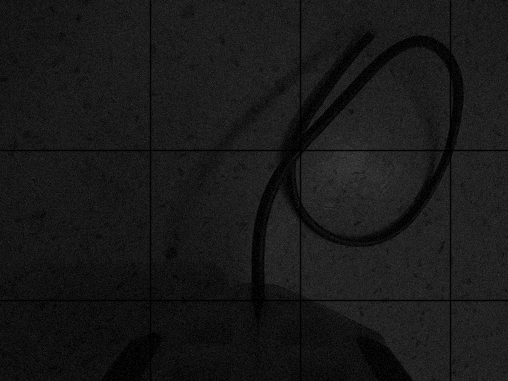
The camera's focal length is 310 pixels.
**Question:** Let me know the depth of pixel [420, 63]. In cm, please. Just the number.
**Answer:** 11.4

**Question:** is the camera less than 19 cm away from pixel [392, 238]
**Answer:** yes

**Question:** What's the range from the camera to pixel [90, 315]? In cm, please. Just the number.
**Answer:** 8.9

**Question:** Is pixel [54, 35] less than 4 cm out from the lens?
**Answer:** no

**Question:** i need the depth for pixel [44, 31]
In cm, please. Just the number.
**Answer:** 7.7

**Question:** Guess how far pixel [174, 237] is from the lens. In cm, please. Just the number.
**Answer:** 9.4

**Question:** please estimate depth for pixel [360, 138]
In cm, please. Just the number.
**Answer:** 11.0

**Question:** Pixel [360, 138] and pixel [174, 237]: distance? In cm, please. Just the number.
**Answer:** 7.2

